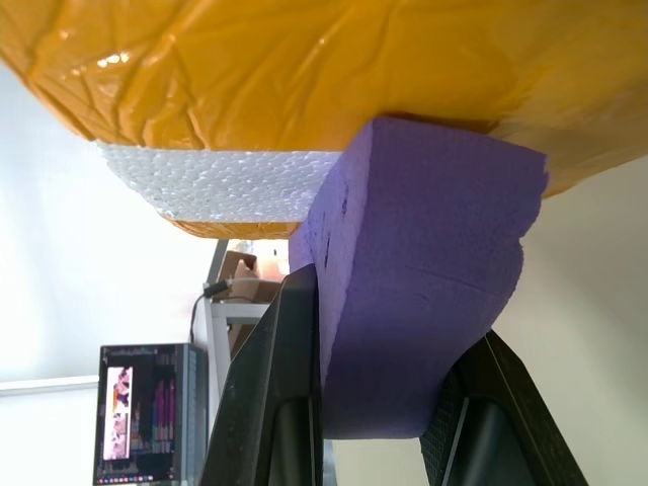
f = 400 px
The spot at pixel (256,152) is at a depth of 6.8 centimetres.
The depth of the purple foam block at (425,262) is 5.7 centimetres.
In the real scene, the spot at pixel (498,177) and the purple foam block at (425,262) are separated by 1.6 centimetres, point to point.
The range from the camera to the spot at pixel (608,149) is 6.6 centimetres.
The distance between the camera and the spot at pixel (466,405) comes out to 6.2 centimetres.
